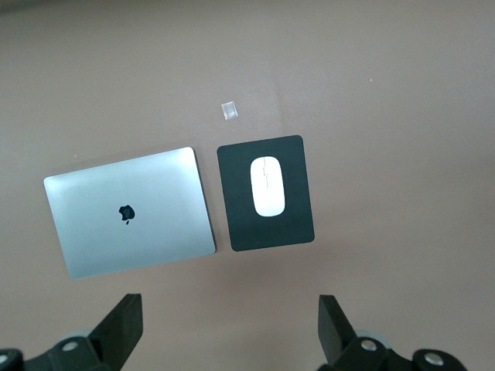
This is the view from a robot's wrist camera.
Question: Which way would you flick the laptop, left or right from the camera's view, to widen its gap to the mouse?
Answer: Left.

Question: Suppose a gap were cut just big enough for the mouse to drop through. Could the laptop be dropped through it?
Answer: No.

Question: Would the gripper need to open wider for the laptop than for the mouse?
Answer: Yes.

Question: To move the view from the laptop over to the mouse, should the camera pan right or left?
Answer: Right.

